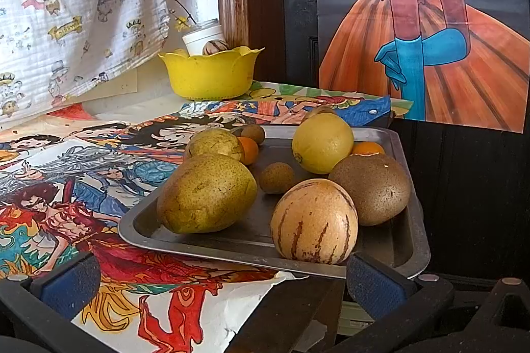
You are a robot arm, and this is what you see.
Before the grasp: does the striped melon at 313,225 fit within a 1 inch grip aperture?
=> no
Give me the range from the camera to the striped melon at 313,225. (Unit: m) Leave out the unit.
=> 0.202
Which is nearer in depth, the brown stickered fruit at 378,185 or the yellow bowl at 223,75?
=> brown stickered fruit
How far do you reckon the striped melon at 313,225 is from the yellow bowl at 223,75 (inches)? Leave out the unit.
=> 21.7
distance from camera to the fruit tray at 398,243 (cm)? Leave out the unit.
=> 22.5
